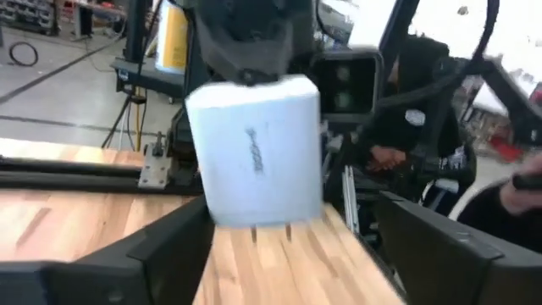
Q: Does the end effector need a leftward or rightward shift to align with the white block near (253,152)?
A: left
